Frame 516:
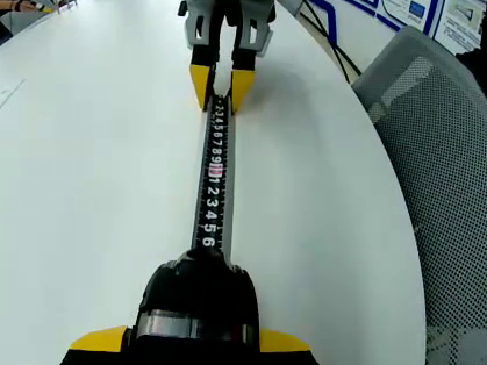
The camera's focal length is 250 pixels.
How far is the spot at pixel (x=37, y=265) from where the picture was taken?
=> Around 13.2 centimeters.
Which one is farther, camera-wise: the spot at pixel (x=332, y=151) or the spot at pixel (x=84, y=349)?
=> The spot at pixel (x=332, y=151).
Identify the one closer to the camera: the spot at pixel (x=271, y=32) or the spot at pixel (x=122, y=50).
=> The spot at pixel (x=271, y=32).
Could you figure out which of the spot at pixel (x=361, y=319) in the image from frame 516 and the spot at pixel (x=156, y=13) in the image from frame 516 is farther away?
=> The spot at pixel (x=156, y=13) in the image from frame 516.
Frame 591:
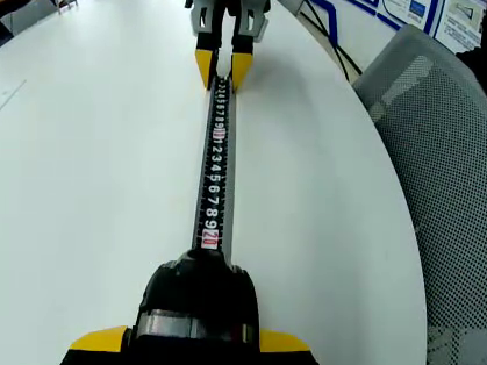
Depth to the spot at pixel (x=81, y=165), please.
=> Around 19.7 centimeters.
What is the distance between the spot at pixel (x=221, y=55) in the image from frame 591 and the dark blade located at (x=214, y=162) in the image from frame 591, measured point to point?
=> Around 21.9 centimeters.
